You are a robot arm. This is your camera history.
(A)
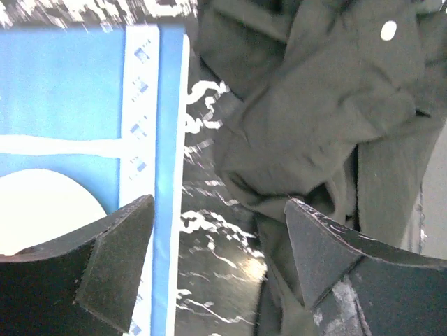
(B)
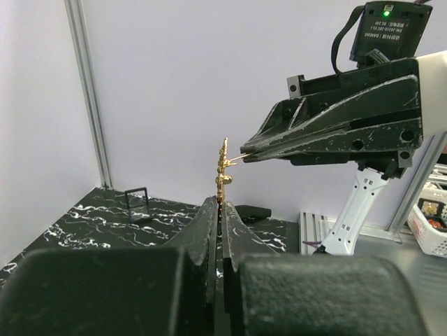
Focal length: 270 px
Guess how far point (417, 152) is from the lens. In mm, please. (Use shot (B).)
749 mm

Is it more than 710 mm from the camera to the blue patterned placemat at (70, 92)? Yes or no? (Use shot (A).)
No

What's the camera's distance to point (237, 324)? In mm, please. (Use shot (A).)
339 mm

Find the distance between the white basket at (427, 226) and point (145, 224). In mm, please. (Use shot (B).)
820 mm

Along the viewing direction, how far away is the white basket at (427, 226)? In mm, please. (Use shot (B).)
750 mm

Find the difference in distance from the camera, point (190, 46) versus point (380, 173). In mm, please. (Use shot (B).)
223 mm

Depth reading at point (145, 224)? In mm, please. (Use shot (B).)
846 mm

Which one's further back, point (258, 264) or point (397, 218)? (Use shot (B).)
Point (397, 218)

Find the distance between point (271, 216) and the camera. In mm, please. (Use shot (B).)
932 mm

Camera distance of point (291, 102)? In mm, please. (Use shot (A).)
242 mm

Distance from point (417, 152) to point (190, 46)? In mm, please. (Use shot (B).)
694 mm

